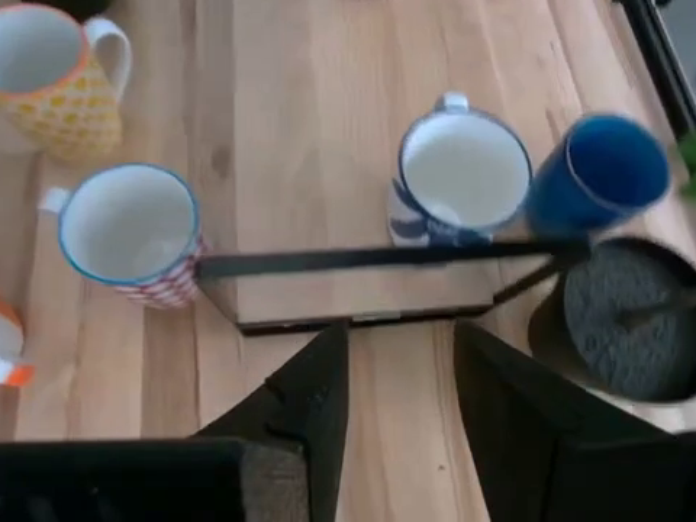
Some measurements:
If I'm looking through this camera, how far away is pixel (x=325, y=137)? around 408 mm
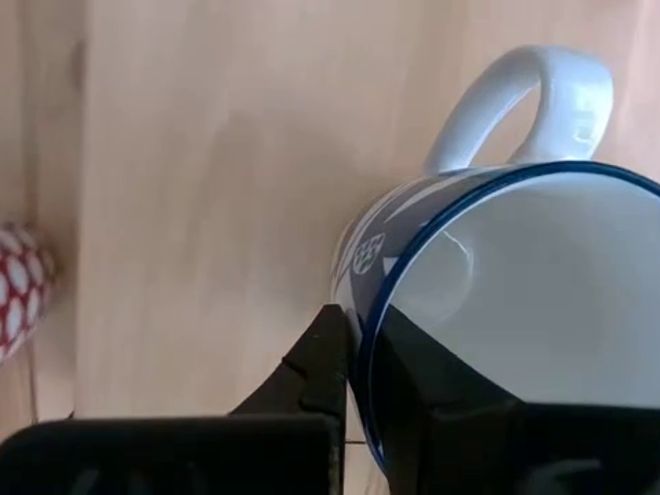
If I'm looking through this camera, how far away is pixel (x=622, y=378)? around 119 mm
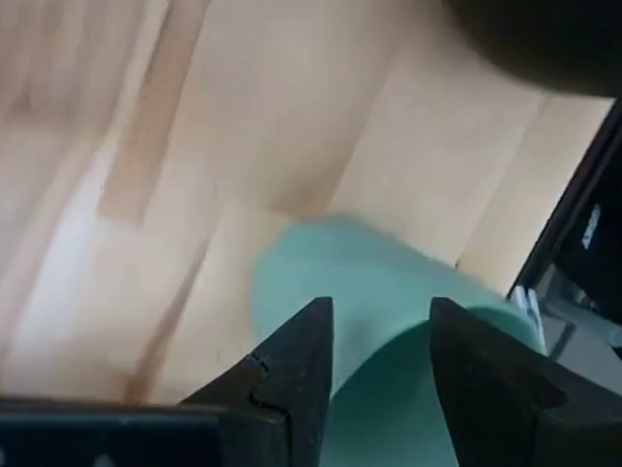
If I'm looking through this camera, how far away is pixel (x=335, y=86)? around 183 mm
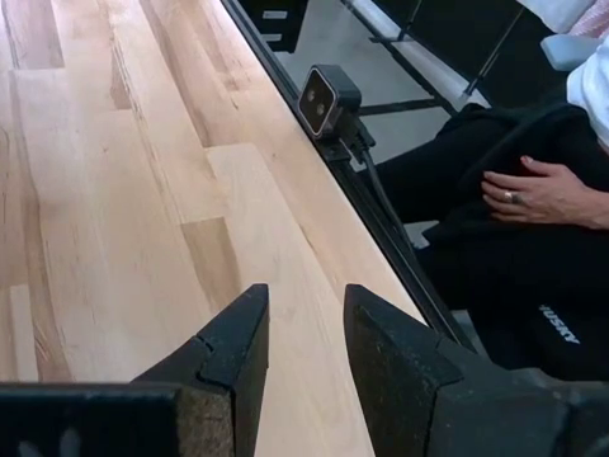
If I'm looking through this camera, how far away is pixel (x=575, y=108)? around 642 mm
